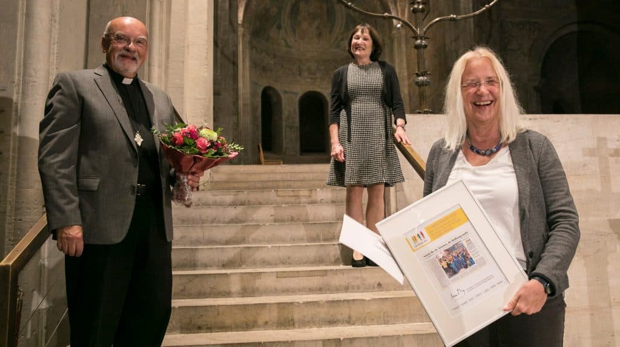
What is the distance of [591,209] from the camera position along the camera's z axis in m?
3.91

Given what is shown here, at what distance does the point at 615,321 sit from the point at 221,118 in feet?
33.4

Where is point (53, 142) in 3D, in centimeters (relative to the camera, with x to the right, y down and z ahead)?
(-99, -12, 173)

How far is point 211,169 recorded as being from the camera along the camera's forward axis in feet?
19.5

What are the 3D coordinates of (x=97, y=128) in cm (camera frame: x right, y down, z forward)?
(-88, -19, 185)

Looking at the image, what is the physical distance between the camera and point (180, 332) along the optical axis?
2.98 m

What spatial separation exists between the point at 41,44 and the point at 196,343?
2.37 m

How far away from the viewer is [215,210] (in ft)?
14.5

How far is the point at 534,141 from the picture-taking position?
4.64ft

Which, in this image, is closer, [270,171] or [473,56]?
[473,56]

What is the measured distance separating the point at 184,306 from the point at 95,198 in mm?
1415

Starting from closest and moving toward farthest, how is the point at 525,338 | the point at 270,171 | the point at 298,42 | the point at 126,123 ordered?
1. the point at 525,338
2. the point at 126,123
3. the point at 270,171
4. the point at 298,42

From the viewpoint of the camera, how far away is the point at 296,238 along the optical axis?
13.6 ft

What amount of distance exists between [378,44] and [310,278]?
1895 mm

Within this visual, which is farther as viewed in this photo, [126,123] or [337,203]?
[337,203]

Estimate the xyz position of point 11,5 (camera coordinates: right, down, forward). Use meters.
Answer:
(-2.10, -1.18, 3.13)

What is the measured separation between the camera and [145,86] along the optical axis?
2.13 m

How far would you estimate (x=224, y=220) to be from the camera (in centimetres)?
444

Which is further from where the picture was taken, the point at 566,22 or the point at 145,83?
the point at 566,22

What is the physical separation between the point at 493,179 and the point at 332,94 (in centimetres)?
226

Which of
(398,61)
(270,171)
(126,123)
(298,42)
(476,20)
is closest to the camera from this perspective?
(126,123)

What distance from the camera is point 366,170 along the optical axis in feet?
11.1

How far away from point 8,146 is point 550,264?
3311mm
